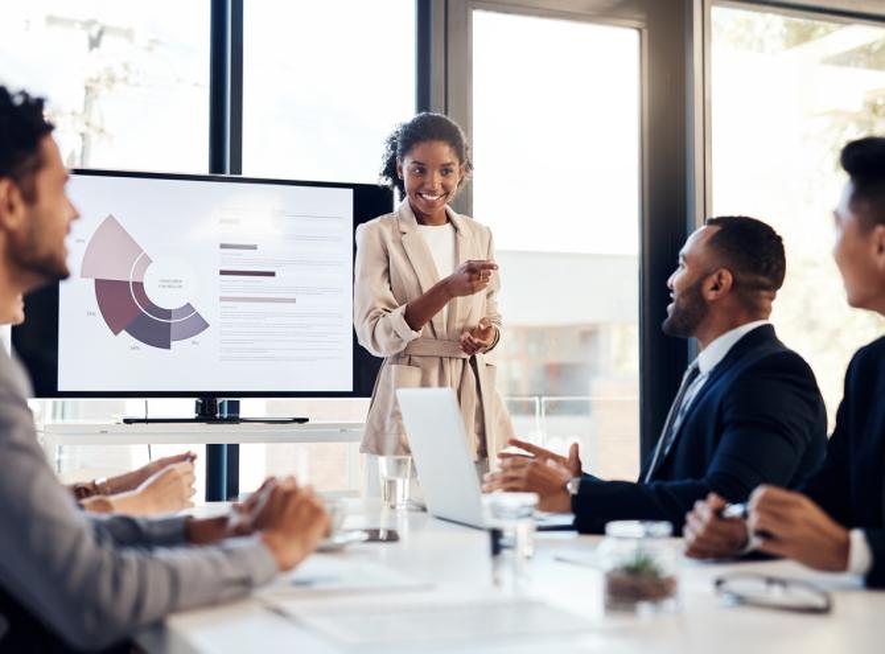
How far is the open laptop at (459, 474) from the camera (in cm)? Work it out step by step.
Opposite edges: (409, 388), (541, 527)
True span ≈ 32.4 cm
Span in the image = √((541 − 409)² + (527 − 388)²) = 192 px
Focal length ≈ 1130 px
Distance = focal length × true span / span in the image = 1130 × 32.4 / 192 = 190.7 cm
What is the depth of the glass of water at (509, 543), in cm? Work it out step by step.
Opposite edges: (513, 492), (508, 590)
True span ≈ 12.5 cm
Span in the image = √((513 − 508)² + (590 − 492)²) = 98 px
Distance = focal length × true span / span in the image = 1130 × 12.5 / 98 = 144.1 cm
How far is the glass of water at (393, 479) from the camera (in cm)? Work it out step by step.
Opposite edges: (394, 456), (398, 509)
True span ≈ 10.1 cm
Span in the image = √((398 − 394)² + (509 − 456)²) = 53 px
Distance = focal length × true span / span in the image = 1130 × 10.1 / 53 = 215.3 cm
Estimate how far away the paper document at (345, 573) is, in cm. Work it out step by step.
Opposite edges: (264, 588), (429, 583)
True span ≈ 19.5 cm
Span in the image = √((429 − 264)² + (588 − 583)²) = 165 px
Distance = focal length × true span / span in the image = 1130 × 19.5 / 165 = 133.5 cm
